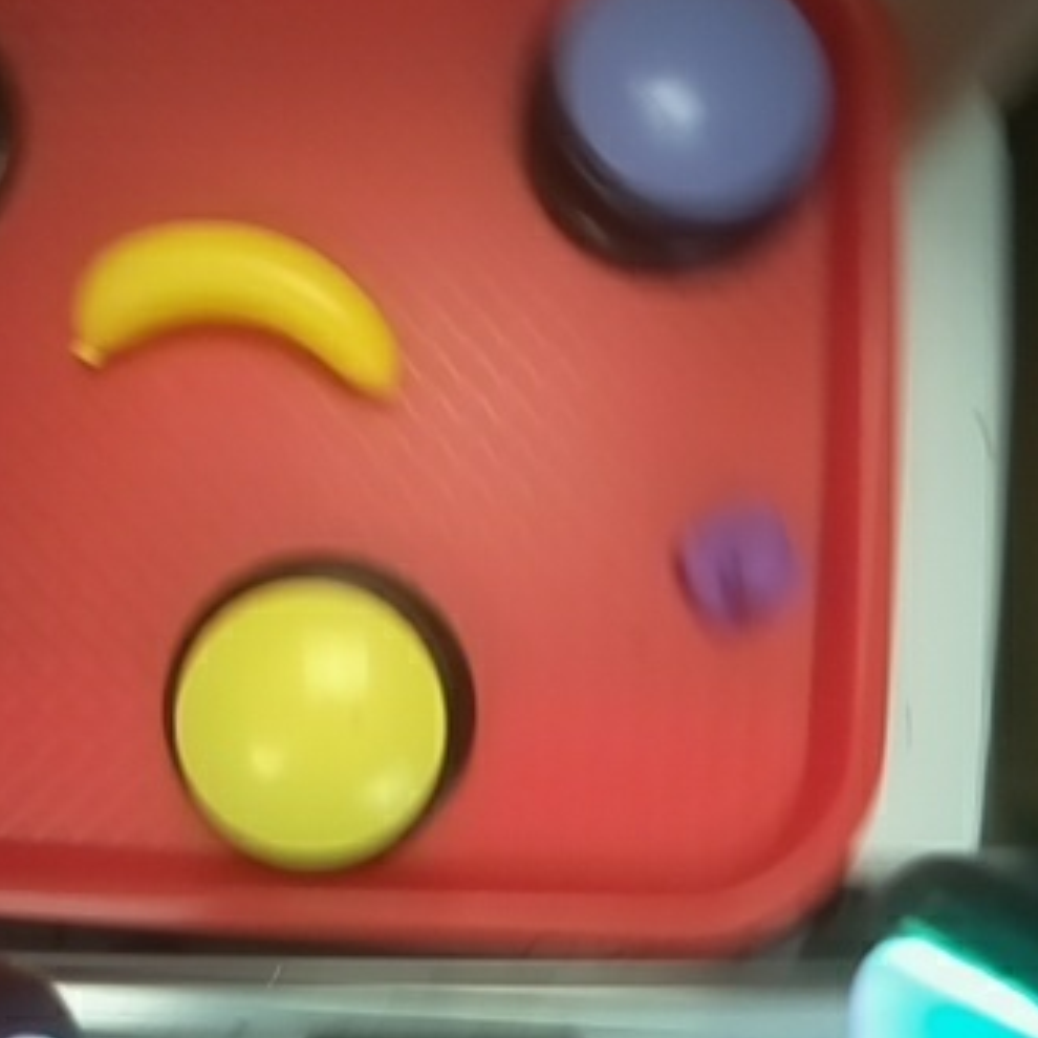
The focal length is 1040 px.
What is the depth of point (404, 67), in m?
0.28
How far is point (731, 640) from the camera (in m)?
0.29
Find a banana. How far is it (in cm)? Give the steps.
Position in the image: (168, 278)
Endpoints: (81, 286), (384, 319)
Size in pixels = √((384 - 81)² + (319 - 286)²) = 305 px
Real size ≈ 7.9 cm
Distance from the camera = focal length × real size / size in pixels = 1040 × 7.9 / 305 = 26.9 cm
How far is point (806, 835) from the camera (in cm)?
29.1
